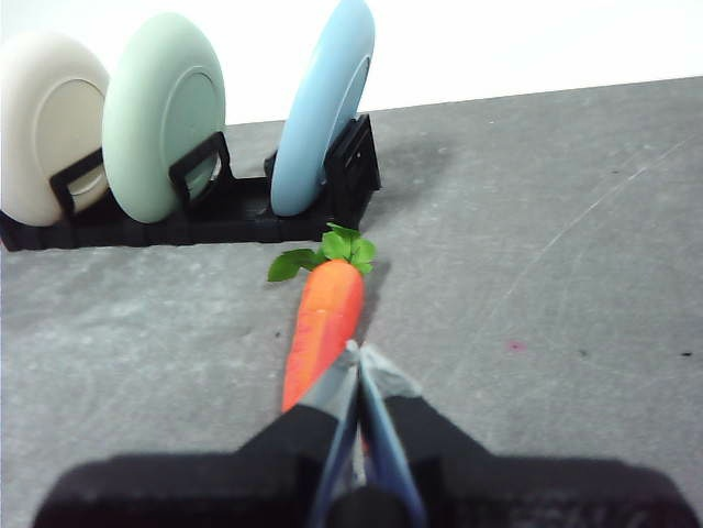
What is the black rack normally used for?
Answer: It is used to hold plates upright so they can dry or be stored neatly.
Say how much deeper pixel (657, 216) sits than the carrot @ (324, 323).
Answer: 3.3 inches
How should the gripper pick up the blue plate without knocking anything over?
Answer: Grip it gently by its upper rim and lift it straight up out of its slot before moving it away.
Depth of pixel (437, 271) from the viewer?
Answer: 14.9 inches
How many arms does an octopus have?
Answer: An octopus has eight arms.
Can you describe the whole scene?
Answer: A gripper points across a grey surface toward an orange carrot with green leaves. Behind the carrot, a black rack holds a cream plate, a pale green plate and a blue plate. The background beyond the surface is bright white.
